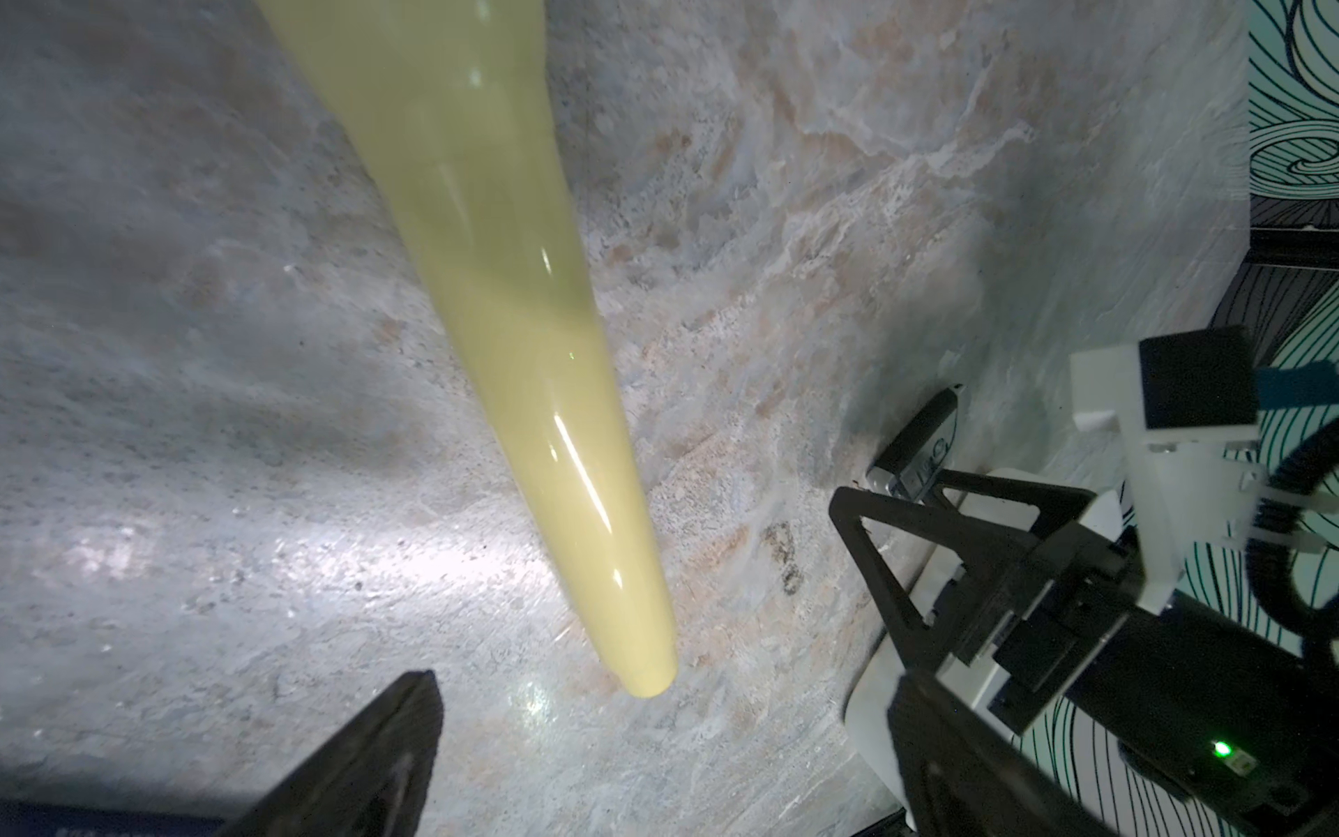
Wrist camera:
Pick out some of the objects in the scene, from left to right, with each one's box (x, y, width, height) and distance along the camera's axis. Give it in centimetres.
1. yellow balloon: [259, 0, 418, 697], 7.9 cm
2. white plastic object: [1071, 344, 188, 270], 17.1 cm

